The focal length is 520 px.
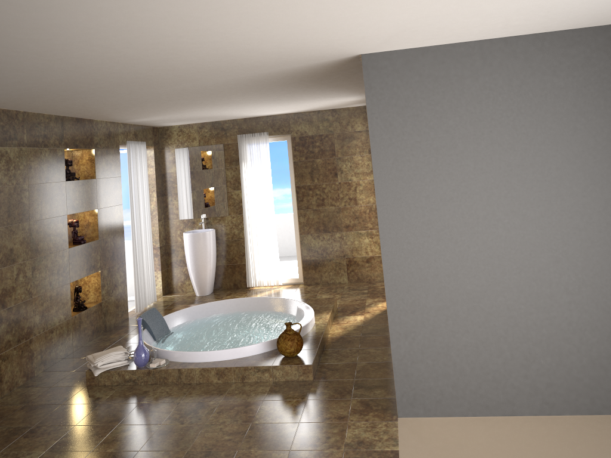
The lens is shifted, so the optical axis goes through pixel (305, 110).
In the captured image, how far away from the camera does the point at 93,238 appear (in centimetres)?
609

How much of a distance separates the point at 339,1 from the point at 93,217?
16.0 feet

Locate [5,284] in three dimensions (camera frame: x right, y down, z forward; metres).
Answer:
(-2.66, 1.54, 4.57)

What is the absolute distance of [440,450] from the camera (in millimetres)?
3053

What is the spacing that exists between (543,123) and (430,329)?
5.21 feet

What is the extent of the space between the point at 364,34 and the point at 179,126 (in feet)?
17.6

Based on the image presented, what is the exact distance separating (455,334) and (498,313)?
32 cm

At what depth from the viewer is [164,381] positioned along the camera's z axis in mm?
4375

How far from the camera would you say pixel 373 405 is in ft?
12.0

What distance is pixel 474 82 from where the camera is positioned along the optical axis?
11.7 feet

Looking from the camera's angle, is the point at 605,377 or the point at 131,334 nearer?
the point at 605,377

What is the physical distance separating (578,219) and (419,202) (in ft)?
3.37

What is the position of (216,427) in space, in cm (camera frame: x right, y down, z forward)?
(-61, 219, 356)

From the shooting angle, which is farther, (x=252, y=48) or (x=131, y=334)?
(x=131, y=334)

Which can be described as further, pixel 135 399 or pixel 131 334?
pixel 131 334

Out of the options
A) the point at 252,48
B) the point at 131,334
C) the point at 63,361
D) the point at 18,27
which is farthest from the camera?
the point at 131,334

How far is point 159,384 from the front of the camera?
14.4 ft

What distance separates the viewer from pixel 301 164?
298 inches

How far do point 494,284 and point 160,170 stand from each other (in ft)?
18.6

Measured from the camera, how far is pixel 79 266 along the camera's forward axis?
566cm

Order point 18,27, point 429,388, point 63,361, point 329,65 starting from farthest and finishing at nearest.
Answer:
point 63,361 → point 329,65 → point 429,388 → point 18,27

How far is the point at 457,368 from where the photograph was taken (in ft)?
11.3

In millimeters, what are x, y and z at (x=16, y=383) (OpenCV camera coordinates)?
(-2568, 2429, 4580)
